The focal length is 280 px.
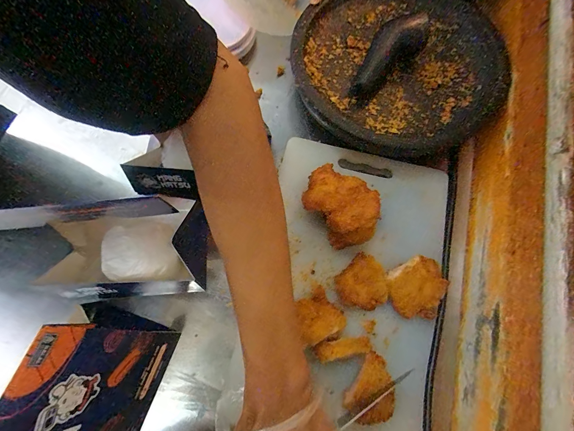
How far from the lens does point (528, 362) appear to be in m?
0.249

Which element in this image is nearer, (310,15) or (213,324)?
(213,324)

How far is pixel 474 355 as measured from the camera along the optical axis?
31.5 cm

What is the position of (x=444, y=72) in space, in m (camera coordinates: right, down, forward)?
(0.230, -0.209, 0.417)

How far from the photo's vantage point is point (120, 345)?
259 mm

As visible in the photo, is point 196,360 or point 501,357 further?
point 196,360

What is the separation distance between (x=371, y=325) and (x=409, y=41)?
399 millimetres

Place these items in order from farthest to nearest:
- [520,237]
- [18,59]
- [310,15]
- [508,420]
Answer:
1. [310,15]
2. [520,237]
3. [508,420]
4. [18,59]

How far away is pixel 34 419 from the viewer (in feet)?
0.669

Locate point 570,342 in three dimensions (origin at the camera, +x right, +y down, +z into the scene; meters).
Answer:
(0.206, 0.092, 0.207)

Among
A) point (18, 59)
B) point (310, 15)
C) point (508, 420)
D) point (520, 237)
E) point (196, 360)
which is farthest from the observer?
point (310, 15)

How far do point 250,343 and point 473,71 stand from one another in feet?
1.513

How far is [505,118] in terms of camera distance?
37.0 cm

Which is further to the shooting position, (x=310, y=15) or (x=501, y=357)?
(x=310, y=15)

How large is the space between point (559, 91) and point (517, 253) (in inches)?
6.34

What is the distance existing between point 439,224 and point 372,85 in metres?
0.219

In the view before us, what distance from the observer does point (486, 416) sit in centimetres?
27.9

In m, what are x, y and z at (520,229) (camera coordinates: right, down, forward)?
(0.247, 0.015, 0.301)

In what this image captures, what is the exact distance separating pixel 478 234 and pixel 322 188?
0.215m

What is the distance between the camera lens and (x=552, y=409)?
20.0 centimetres

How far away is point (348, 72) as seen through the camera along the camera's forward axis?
0.417 meters

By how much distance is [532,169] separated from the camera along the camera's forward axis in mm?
310

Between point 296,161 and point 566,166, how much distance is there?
28.4cm
